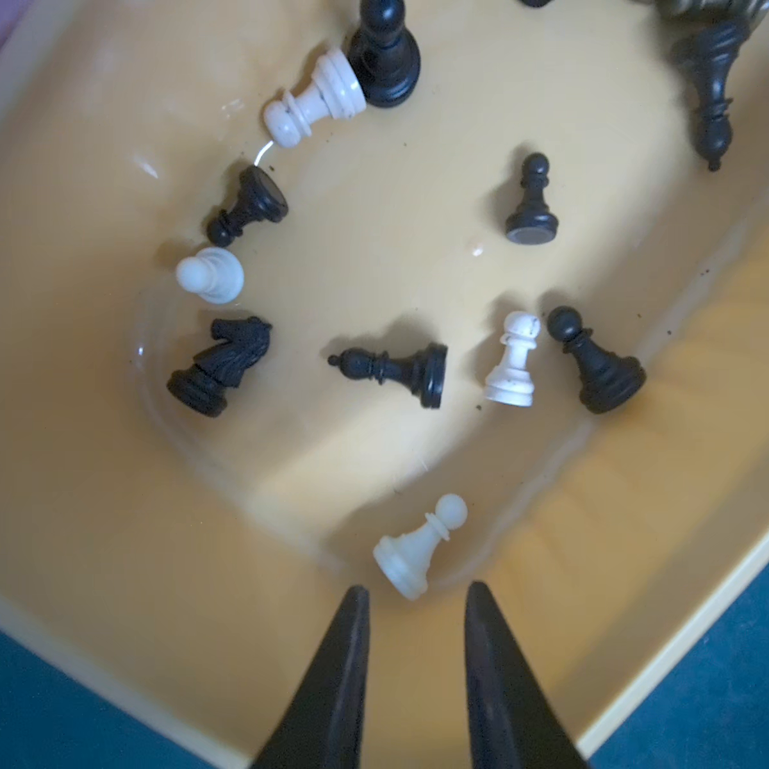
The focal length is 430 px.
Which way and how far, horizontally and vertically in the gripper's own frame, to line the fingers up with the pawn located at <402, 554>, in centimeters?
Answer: 0.4 to the left; 2.4 down
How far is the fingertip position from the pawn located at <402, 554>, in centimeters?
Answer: 4.6
